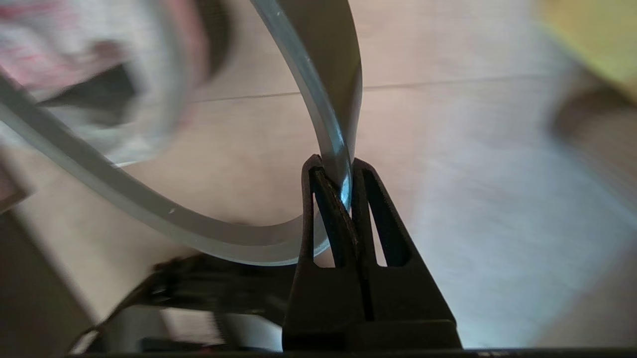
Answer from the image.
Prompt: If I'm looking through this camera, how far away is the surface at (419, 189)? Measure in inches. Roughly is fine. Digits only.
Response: 26

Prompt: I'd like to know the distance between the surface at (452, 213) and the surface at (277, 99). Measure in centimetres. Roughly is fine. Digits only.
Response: 42

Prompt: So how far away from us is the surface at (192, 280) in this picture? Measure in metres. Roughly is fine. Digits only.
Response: 0.60

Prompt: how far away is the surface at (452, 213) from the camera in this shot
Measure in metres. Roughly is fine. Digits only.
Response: 0.67

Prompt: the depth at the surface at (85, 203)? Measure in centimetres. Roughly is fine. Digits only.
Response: 75

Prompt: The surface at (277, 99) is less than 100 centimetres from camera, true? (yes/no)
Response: yes

